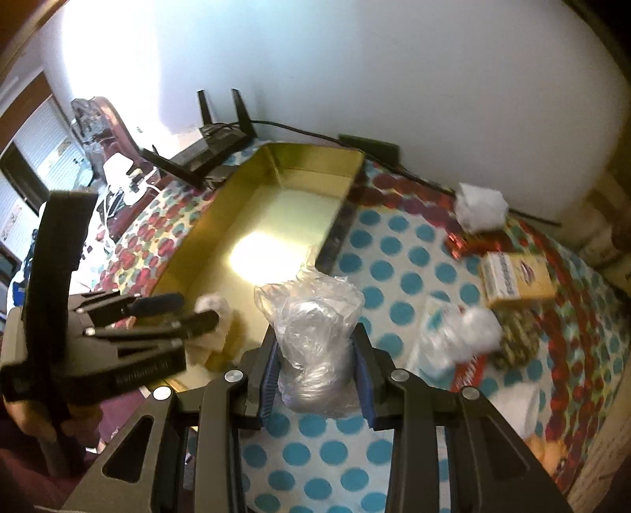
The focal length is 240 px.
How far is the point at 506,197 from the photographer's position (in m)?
0.240

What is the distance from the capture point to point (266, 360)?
0.085 meters

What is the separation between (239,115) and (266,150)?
0.133 metres

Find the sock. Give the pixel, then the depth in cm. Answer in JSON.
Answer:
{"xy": [223, 325], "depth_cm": 21.1}

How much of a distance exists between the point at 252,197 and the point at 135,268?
0.223m

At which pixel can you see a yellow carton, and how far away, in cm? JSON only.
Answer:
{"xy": [517, 280], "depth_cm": 17.4}

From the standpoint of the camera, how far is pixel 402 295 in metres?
0.223

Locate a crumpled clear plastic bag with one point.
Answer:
[312, 328]

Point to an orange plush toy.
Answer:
[552, 446]

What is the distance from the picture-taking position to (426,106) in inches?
8.91

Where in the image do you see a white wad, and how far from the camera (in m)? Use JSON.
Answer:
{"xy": [479, 207], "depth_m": 0.206}

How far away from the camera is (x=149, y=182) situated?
2.689 feet

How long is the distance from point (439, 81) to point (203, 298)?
348 millimetres

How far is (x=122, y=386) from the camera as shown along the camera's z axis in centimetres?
7.6

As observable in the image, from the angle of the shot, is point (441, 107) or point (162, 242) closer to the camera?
point (441, 107)

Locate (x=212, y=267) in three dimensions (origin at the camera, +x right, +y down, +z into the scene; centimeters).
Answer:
(-12.5, 0.1, 27.5)

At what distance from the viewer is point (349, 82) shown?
0.255 meters

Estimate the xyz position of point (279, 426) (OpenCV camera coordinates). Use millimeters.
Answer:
(-32, 141, 179)

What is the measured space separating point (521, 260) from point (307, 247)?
0.236m

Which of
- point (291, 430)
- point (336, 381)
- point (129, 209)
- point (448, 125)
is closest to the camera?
point (336, 381)

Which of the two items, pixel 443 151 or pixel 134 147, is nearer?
pixel 443 151

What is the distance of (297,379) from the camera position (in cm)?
10.0
